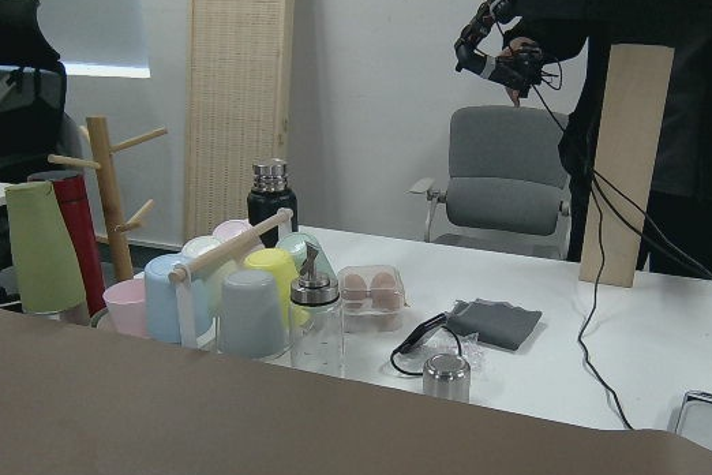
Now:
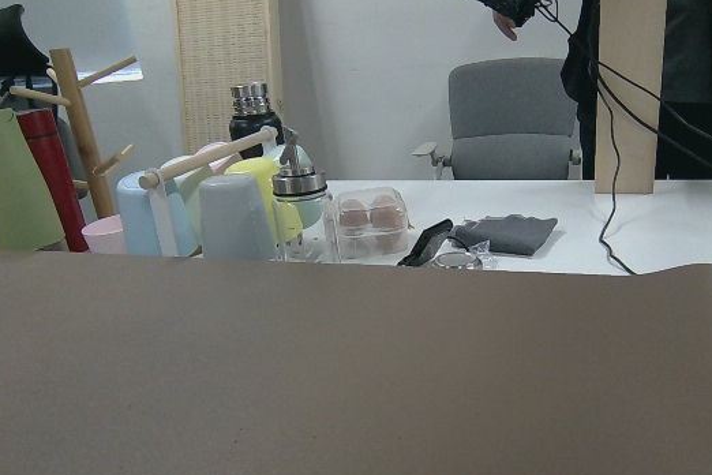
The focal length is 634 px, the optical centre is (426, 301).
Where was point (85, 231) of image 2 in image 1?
[106, 296]
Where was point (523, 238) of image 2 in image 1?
[509, 331]
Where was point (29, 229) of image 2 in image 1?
[54, 292]
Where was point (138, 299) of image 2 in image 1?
[164, 401]
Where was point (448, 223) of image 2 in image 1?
[441, 317]
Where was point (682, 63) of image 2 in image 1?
[672, 159]
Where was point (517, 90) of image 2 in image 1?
[516, 139]
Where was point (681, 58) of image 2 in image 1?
[671, 153]
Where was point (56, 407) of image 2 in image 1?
out of view
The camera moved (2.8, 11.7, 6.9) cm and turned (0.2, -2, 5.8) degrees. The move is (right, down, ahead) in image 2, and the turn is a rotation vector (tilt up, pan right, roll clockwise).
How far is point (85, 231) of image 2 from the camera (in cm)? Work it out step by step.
Match in image 1: (106, 296)
Lens distortion: small
Corrected for the turn = (106, 296) rotated by (-0.2, 2, -5.8) degrees = (134, 329)
Disparity in y = 329 - 231 = 98 px
Pixels from centre = 329 - 301 = 28 px
Depth = (focal length * move down - pixels from centre * move ahead) / disparity = (634 * 11.7 - 28 * 6.9) / 98 = (7417.8 - 193.2) / 98 = 7224.6 / 98 = 73.7 cm
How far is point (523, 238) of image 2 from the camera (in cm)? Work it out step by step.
Match in image 1: (509, 331)
Lens distortion: small
Corrected for the turn = (509, 331) rotated by (-0.2, 2, -5.8) degrees = (534, 324)
Disparity in y = 324 - 238 = 86 px
Pixels from centre = 324 - 301 = 23 px
Depth = (focal length * move down - pixels from centre * move ahead) / disparity = (634 * 11.7 - 23 * 6.9) / 86 = (7417.8 - 158.7) / 86 = 7259.1 / 86 = 84.4 cm
